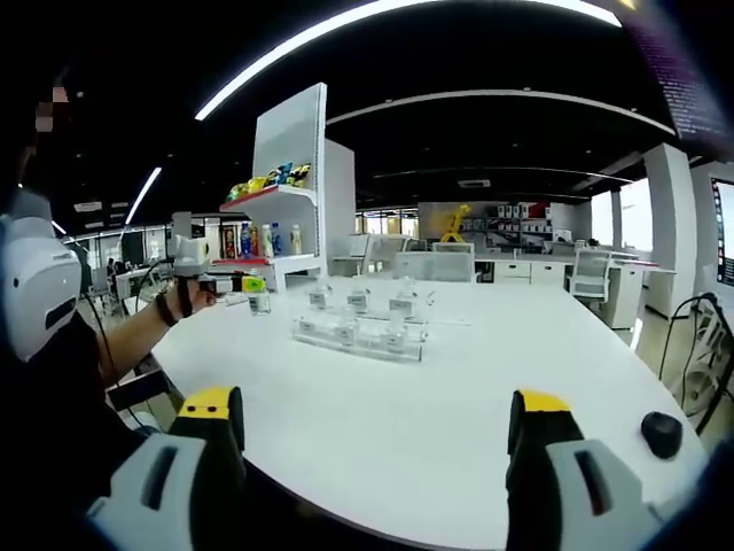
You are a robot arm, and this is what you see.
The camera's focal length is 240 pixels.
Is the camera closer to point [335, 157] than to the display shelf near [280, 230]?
no

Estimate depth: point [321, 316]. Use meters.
0.589 meters

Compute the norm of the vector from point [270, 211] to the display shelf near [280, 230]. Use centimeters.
15.4 centimeters

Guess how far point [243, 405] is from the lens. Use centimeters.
31.0 centimeters

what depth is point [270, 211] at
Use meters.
1.453 meters

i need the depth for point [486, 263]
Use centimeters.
244.6 centimeters

